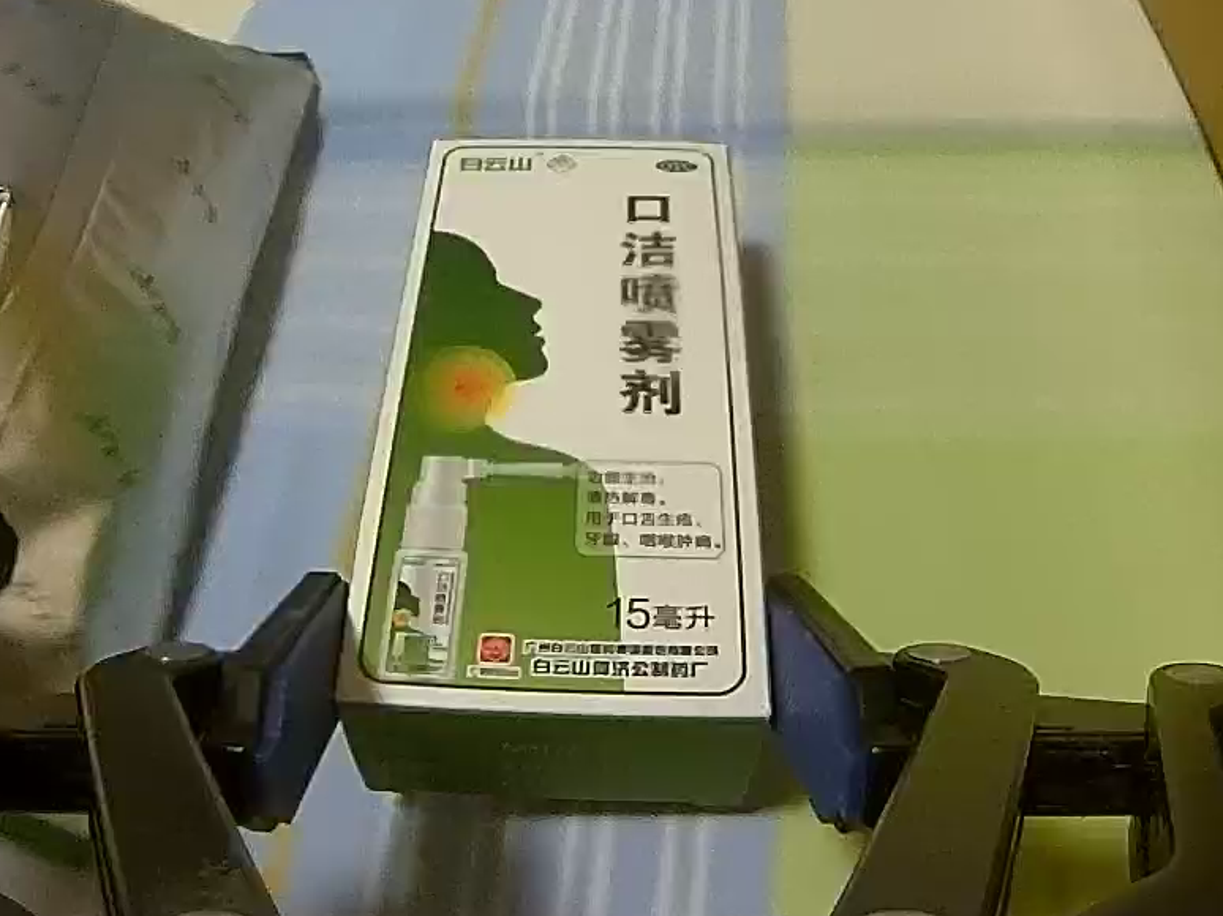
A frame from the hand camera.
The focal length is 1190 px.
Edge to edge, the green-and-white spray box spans 4.7 centimeters.
